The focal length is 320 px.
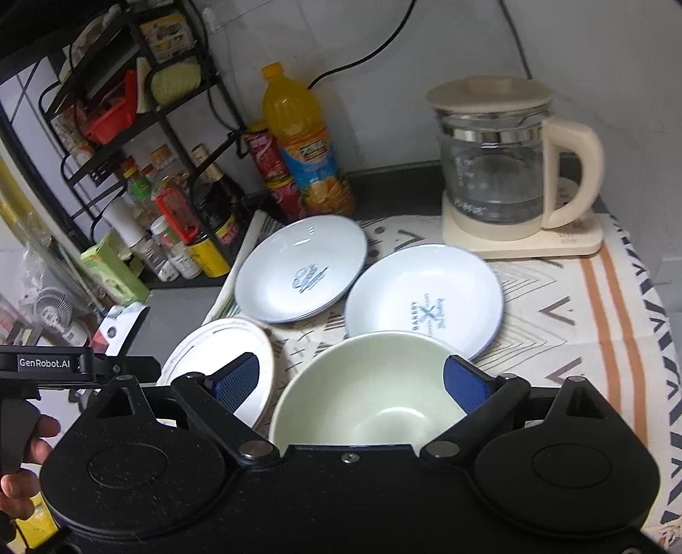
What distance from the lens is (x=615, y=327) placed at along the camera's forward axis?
0.869ft

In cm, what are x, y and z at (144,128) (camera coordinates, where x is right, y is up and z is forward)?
(-29.4, 22.1, 34.5)

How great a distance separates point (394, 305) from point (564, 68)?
0.452 meters

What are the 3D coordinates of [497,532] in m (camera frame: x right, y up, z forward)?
(0.023, -0.039, 0.034)

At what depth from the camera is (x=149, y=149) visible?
57.2 cm

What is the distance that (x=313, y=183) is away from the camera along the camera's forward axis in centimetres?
49.0

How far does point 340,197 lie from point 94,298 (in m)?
1.513

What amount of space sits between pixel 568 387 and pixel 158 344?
1.997ft

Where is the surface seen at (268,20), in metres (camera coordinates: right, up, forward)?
(-0.128, 0.410, 0.360)

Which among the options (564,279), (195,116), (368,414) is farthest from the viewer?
(195,116)

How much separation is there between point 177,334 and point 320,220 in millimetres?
326

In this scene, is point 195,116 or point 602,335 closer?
point 602,335

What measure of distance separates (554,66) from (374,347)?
0.481 m

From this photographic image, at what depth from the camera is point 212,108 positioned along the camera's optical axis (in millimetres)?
478

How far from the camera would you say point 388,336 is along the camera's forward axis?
240 millimetres

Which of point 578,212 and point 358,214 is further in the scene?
point 358,214

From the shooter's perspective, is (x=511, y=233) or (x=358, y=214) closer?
(x=511, y=233)

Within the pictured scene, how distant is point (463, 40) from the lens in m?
0.339

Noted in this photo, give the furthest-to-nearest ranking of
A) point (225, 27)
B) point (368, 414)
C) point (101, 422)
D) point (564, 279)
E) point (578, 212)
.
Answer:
point (225, 27) → point (564, 279) → point (578, 212) → point (368, 414) → point (101, 422)

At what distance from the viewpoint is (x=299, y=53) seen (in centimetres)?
40.4

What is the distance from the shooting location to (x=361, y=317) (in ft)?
1.229

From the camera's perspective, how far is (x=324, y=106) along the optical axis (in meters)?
0.475

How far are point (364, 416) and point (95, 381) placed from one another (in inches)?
8.61
